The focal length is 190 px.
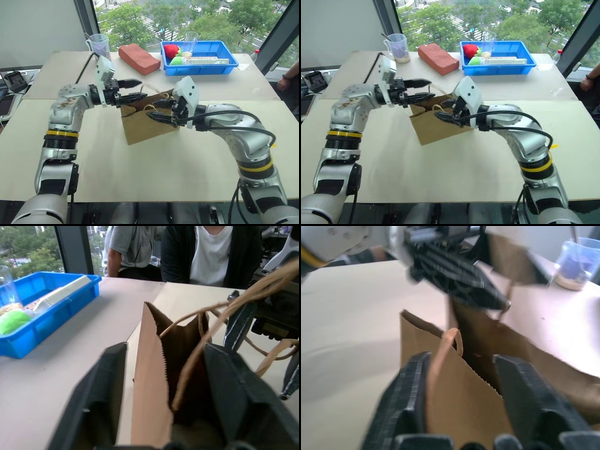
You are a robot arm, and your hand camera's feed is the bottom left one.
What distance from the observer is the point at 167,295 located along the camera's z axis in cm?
57.9

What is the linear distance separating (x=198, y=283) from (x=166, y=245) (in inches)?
9.32

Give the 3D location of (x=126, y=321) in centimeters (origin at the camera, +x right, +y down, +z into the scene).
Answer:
(-5.5, -3.9, 45.2)

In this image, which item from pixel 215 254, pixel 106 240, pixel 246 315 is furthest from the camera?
pixel 106 240

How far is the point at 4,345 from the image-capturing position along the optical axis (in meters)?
0.323

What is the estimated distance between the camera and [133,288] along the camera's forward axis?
0.630 meters

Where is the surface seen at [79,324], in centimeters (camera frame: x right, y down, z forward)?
(-16.4, -3.1, 44.3)

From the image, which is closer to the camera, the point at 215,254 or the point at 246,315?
the point at 246,315

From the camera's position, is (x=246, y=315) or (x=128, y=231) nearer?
(x=246, y=315)

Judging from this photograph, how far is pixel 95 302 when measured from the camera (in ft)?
1.782

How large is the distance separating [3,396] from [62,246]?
108.8cm

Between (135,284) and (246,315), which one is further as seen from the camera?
(135,284)

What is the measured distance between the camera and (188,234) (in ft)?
2.819

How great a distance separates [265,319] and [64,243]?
1.237m

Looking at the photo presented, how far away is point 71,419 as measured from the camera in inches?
2.59

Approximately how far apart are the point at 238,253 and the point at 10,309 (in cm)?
89.8

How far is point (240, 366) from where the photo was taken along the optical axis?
73mm

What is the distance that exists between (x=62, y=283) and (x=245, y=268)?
31.40 inches

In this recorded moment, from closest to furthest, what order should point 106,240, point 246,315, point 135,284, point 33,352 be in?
point 246,315 < point 33,352 < point 135,284 < point 106,240

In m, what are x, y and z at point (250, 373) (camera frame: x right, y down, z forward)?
(0.039, 0.013, 0.071)

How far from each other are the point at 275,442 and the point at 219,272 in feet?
3.139

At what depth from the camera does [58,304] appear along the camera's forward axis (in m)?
0.402

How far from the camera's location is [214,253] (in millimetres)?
871
